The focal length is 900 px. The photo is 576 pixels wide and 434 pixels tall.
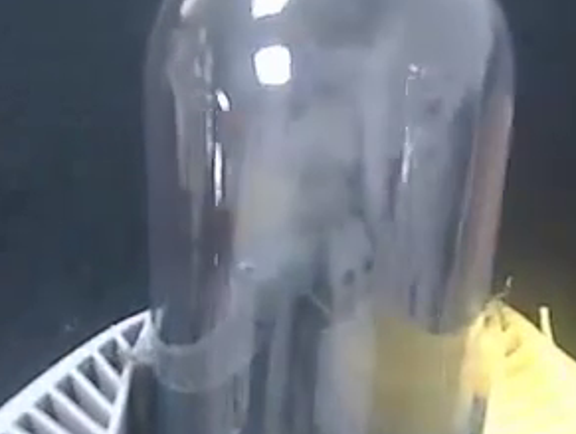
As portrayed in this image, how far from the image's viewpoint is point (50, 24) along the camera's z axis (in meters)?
0.321

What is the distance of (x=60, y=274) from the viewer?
26.7 cm

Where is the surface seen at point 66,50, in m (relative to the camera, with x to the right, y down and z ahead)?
(-0.077, -0.058, 0.313)

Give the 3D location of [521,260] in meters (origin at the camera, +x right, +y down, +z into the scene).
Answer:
(0.066, 0.012, 0.252)

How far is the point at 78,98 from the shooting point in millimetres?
301

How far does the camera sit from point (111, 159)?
0.287 metres

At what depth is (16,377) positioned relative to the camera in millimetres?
249

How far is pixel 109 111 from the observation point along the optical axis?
11.71 inches

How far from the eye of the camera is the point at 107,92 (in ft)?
0.990

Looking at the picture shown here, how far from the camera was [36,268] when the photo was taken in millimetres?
269

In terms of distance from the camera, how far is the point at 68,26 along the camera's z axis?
319mm

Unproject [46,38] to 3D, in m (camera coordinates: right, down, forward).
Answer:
(-0.085, -0.063, 0.317)
